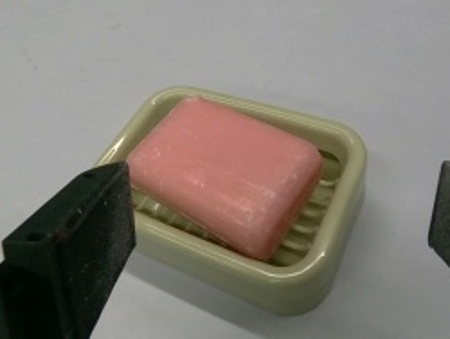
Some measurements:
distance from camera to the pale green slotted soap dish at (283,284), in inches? Roughly 5.8 in.
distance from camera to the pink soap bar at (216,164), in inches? Roughly 6.5 in.
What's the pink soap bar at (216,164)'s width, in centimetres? Roughly 5.1 cm.
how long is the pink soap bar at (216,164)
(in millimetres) Roughly 76 mm.
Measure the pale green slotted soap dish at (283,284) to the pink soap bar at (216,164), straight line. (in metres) Roughly 0.055 m.
